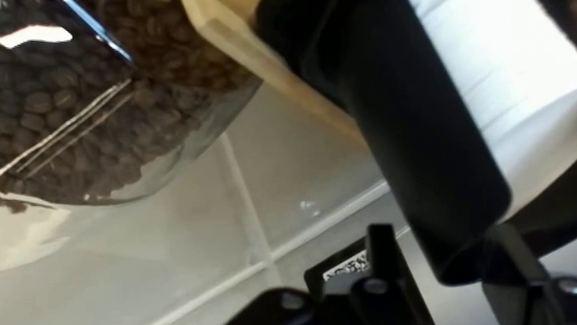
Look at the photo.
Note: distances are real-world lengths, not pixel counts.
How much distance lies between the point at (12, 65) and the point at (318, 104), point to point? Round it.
9 centimeters
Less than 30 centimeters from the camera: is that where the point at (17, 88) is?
yes
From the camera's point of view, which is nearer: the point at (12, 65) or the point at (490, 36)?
the point at (490, 36)
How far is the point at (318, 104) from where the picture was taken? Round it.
20 centimeters
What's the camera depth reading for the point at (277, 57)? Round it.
18 centimeters
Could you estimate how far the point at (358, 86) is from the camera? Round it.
16 centimeters
